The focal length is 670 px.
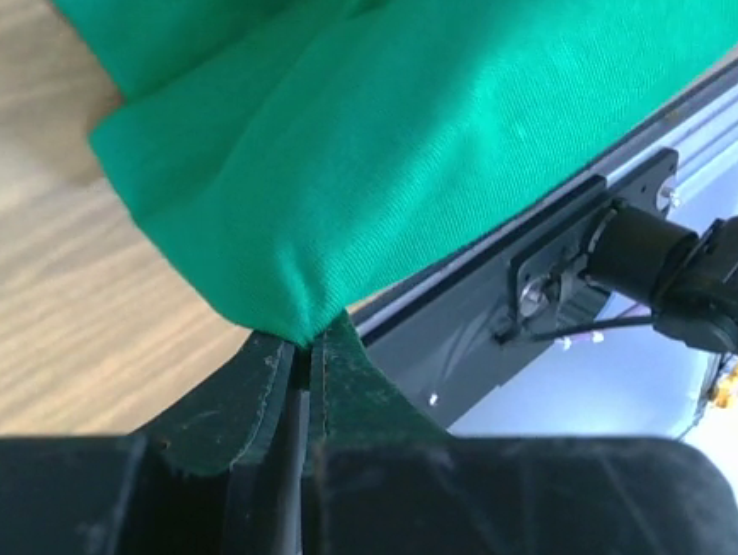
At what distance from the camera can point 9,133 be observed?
0.673ft

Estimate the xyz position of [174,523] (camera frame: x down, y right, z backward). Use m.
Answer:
(0.017, -0.013, -0.045)

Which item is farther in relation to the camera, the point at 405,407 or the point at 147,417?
the point at 147,417

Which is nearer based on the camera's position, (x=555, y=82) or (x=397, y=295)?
(x=555, y=82)

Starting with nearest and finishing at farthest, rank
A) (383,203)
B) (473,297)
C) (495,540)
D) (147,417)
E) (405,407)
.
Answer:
(495,540) < (405,407) < (383,203) < (147,417) < (473,297)

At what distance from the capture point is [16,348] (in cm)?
24.0

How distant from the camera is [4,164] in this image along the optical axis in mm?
208

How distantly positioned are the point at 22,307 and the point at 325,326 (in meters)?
0.160

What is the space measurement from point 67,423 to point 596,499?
27.8 centimetres

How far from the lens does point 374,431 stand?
78 millimetres

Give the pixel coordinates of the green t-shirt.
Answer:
[468, 45]

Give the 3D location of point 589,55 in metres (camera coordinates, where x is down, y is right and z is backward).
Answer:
(-0.043, 0.043, -0.129)

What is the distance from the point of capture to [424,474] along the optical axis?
0.110 ft

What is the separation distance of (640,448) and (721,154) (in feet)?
2.172

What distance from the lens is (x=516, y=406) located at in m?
0.554

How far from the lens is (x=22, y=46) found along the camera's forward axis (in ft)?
0.644

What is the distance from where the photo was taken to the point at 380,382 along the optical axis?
0.317 ft
